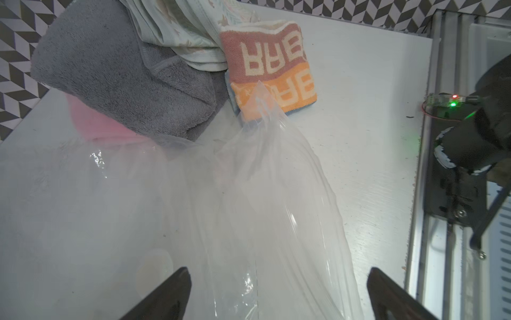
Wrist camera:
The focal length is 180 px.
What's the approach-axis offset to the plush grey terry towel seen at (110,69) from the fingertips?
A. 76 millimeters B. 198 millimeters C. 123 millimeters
B
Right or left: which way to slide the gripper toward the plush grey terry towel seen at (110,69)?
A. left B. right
A
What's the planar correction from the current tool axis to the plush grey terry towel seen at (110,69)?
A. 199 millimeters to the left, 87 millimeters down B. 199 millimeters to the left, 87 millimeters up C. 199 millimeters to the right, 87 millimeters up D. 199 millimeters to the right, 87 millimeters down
B
